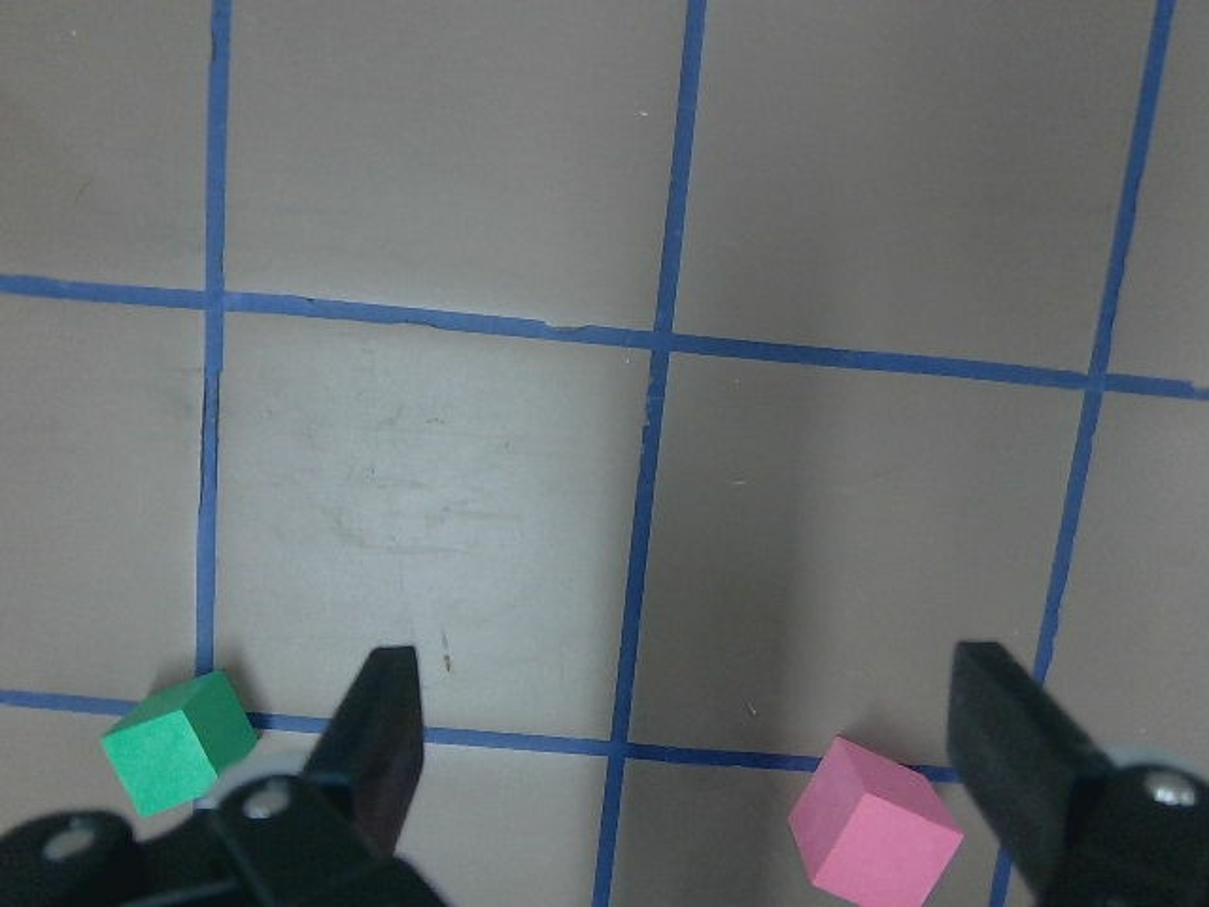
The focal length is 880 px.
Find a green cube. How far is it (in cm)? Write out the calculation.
Pixel: (186, 732)
Edges: (155, 693), (205, 793)
Apparent size = sqrt((205 - 155)**2 + (793 - 693)**2) = 112 px
Actual size ~ 6.2 cm
Depth = focal length * actual size / apparent size = 880 * 6.2 / 112 = 48.7 cm
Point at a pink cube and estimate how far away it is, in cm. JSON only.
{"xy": [875, 832], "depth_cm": 46.2}
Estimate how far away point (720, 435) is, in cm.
48.0
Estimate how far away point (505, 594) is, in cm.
49.1
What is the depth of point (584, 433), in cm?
47.8
